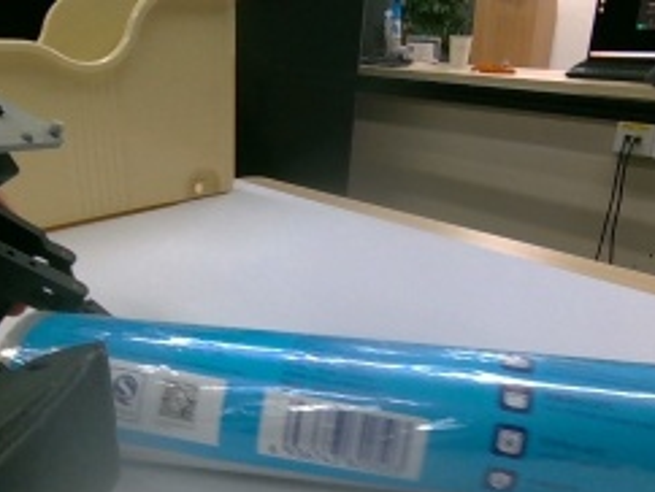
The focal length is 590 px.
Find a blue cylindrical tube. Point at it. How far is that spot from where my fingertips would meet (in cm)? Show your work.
Where the fingertips would meet: at (389, 369), depth ≈ 11.2 cm
Blue cylindrical tube: at (502, 425), depth ≈ 20.3 cm
Ahead = object depth - fingertip depth = 20.3 - 11.2 = 9.1 cm
Right of the fingertips ≈ 4.7 cm
Down from the fingertips ≈ 2.6 cm
Distance = √(ahead² + right² + down²) = √(9.1² + 4.7² + 2.6²) = 10.6 cm
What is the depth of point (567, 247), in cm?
151.2
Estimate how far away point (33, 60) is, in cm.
45.3
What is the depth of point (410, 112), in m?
1.71
